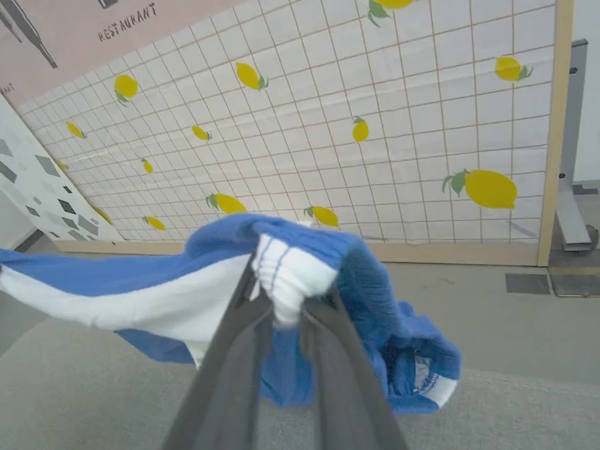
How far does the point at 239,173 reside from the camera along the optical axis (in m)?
0.825

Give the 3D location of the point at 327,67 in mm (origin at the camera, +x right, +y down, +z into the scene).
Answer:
(47, -264, 593)

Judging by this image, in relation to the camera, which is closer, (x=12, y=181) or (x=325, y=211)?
(x=325, y=211)

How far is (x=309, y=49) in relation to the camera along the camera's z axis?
0.582m

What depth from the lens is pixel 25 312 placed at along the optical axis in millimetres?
1284

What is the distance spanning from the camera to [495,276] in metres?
0.733

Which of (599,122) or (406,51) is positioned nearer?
(406,51)

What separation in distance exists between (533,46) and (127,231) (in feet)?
3.897

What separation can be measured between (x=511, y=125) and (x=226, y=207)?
0.641m

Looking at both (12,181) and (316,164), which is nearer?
(316,164)

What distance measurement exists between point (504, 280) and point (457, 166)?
259 mm

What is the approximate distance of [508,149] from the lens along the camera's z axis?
1.932 feet

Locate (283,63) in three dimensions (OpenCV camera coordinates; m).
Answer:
(-0.028, -0.282, 0.610)

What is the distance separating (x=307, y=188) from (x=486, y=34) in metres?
0.420

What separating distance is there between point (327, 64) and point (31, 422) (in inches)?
25.22

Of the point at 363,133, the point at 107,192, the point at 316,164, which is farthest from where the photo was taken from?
the point at 107,192

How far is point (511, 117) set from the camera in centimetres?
55.5

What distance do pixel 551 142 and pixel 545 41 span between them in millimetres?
155

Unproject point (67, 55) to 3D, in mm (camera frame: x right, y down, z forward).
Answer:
(-525, -385, 746)

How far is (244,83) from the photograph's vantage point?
2.166ft

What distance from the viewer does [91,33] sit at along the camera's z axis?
688 millimetres

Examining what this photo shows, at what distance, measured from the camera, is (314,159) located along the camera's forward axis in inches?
28.69

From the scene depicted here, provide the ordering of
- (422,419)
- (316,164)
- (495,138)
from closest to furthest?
(422,419), (495,138), (316,164)
